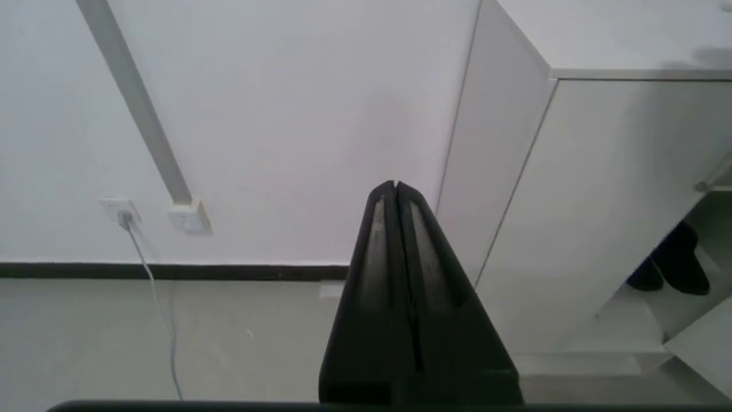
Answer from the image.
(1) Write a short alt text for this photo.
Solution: A closed black gripper points toward a plain white wall beside a white piece of furniture.
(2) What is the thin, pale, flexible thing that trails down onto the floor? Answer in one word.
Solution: Cable
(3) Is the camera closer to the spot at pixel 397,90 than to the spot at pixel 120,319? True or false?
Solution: True
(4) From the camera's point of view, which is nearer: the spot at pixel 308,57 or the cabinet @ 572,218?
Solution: the cabinet @ 572,218
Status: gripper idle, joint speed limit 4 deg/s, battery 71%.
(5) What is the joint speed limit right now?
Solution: 4 deg/s
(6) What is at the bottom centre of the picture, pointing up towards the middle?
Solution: A black gripper
